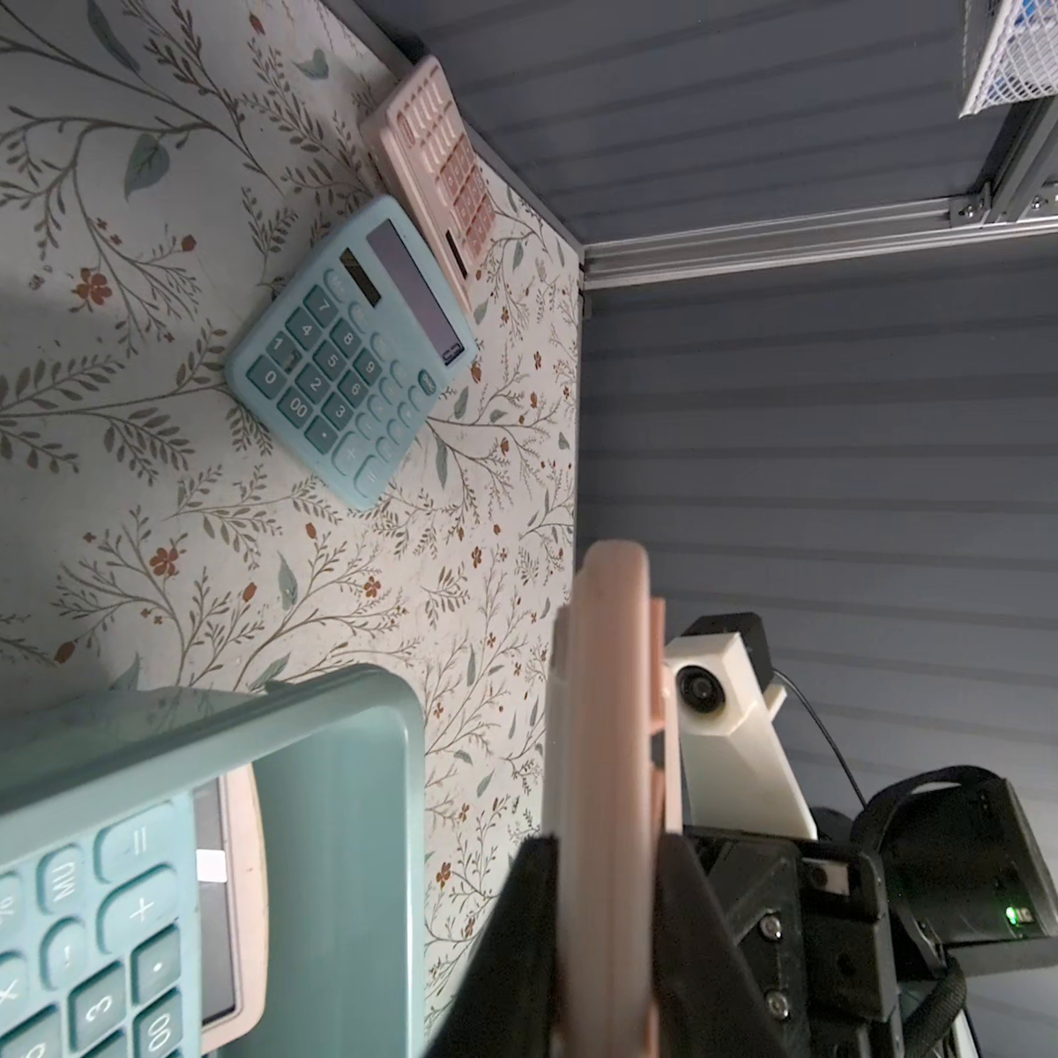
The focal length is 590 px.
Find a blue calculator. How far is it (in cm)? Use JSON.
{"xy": [340, 368], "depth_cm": 34.7}
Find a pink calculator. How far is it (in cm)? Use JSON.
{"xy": [416, 134], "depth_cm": 39.1}
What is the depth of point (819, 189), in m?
0.607
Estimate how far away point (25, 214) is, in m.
0.226
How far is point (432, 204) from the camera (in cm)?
40.8
